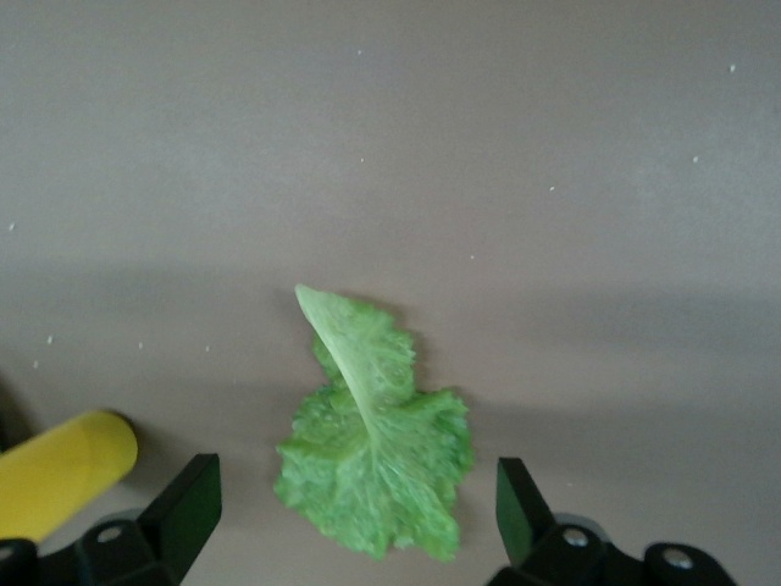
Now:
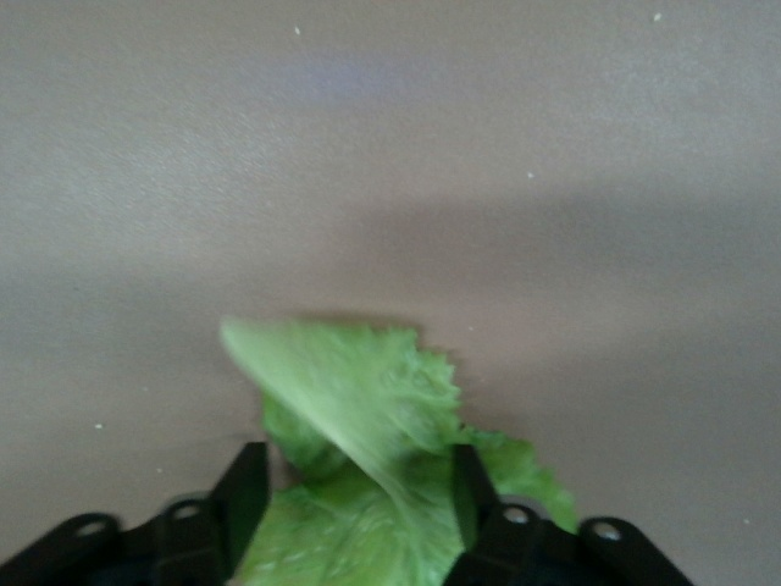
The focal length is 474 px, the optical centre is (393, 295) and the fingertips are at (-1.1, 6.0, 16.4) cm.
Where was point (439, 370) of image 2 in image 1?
[405, 341]
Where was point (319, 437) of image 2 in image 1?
[336, 366]
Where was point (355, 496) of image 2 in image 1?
[348, 405]
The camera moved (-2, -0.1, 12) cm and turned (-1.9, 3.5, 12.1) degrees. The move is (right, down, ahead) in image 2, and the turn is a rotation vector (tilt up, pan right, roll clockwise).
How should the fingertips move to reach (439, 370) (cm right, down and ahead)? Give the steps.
Same point in image 1: (405, 341)
Lens distortion: small
With the camera's turn undone = (405, 341) rotated by (1.9, -3.5, -12.1) degrees = (384, 325)
Parallax in x = 384 - 439 = -55 px
Pixels from centre = 384 - 393 = -9 px
Depth = (focal length * move right - pixels from centre * move ahead) / parallax = (474 * (-2) - (-9) * 12) / (-55) = (-948 - (-108)) / (-55) = -840 / (-55) = 15.3 cm
Right of the camera = (x - centre x) * depth / focal length = (439 - 393) * 15.3 / 474 = 1.5 cm
Down from the camera = (y - centre y) * depth / focal length = (370 - 295) * 15.3 / 474 = 2.4 cm
From the fingertips = (right, down, depth) - fingertips = (1.5, 2.4, 15.3) - (-1.1, 6.0, 16.4) = (2.6, -3.6, -1.1) cm
Between the fingers? no
